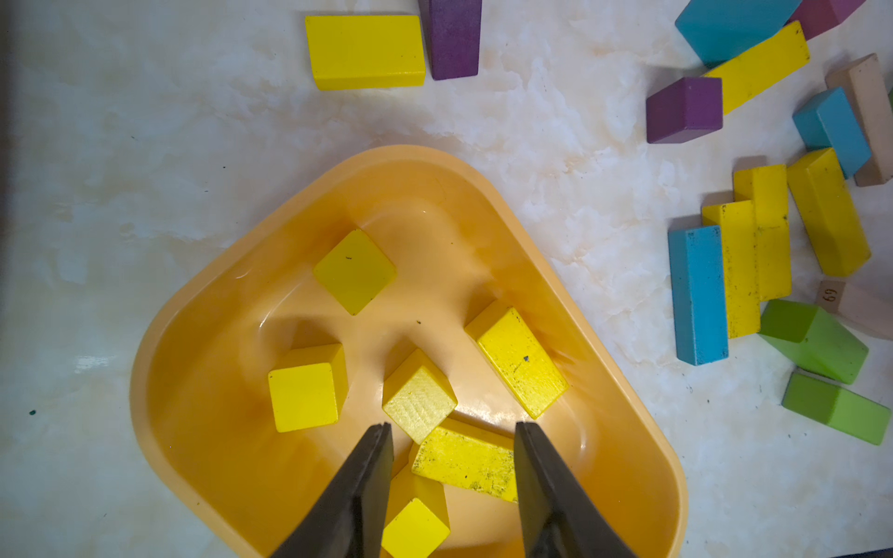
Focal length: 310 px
Query: Which horizontal direction does the yellow cube near (308, 378) take toward the blue bar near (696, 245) in this image, right or left?
Result: Right.
Query: Considering only the image's vertical axis, to reach the dark purple block near (814, 20), which way does the blue bar need to move?
Result: Up.
Query: Tell me whether the yellow cube near (308, 378) is left or right of the dark purple block near (814, 20) in the image.
Result: Left.
